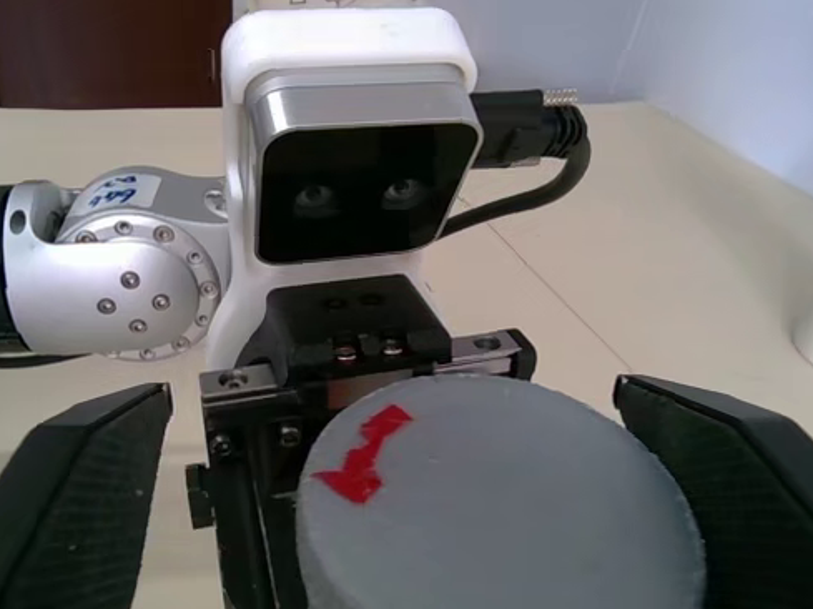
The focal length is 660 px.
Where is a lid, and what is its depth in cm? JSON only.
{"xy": [497, 576], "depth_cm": 6.9}
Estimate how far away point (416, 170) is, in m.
0.123
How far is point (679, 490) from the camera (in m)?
0.079
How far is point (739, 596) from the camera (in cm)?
7.2
